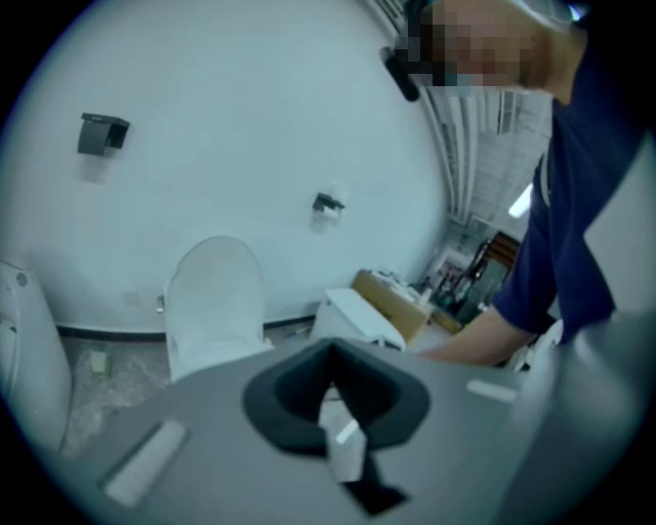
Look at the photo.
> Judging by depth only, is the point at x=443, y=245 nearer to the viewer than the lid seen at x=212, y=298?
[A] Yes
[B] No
[B]
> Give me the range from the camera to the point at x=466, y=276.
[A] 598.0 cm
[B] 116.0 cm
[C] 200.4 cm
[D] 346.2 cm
[D]
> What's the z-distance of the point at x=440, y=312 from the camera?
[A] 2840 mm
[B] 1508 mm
[A]
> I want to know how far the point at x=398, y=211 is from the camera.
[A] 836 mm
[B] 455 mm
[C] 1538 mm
[C]
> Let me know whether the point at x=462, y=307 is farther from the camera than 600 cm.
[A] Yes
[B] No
[B]
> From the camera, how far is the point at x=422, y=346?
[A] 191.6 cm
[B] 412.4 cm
[A]
